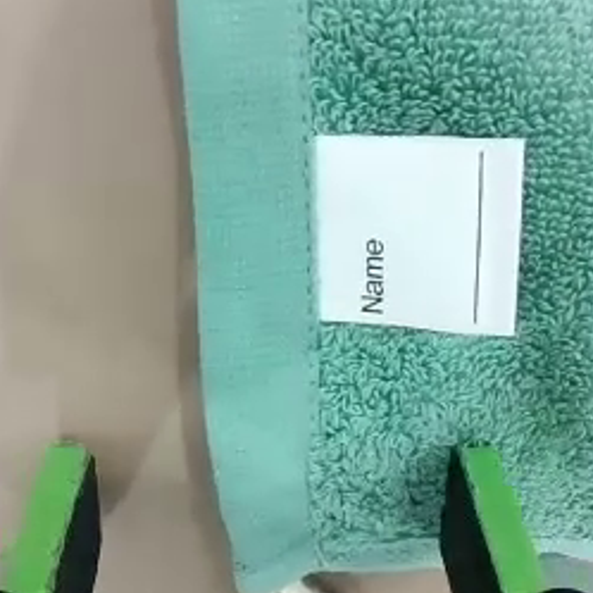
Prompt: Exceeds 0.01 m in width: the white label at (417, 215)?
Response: yes

